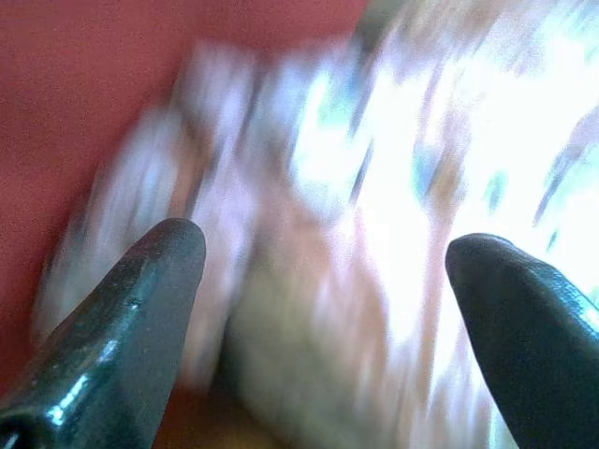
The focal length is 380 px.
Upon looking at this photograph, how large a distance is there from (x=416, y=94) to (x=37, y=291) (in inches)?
20.31

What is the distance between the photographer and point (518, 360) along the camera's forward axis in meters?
0.073

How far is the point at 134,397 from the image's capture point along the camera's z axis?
0.207 feet

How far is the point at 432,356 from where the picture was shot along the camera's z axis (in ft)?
1.118

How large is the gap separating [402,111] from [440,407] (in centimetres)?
34.9

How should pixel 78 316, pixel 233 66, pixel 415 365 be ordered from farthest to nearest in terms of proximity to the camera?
pixel 233 66, pixel 415 365, pixel 78 316

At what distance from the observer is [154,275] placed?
71 mm

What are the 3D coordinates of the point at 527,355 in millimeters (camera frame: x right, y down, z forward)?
(43, 25, 70)

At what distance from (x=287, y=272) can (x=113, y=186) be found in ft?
0.638

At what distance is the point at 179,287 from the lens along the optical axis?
8.2 centimetres

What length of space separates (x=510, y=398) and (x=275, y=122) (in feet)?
1.256

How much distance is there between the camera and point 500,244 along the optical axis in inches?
3.44

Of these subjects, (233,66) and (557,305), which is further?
(233,66)

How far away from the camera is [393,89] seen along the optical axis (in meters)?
0.509

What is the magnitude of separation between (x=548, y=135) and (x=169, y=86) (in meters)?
0.492

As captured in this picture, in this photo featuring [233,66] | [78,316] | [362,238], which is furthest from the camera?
[233,66]

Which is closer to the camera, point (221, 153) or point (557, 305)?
point (557, 305)

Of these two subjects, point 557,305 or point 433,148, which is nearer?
point 557,305

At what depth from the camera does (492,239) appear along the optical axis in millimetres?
91

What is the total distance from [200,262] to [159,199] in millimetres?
294

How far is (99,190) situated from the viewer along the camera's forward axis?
37.6 centimetres

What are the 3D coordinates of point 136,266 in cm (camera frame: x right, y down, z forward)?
(-3.1, 0.8, 7.3)

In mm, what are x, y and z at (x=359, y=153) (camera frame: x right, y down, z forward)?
(71, -81, 437)
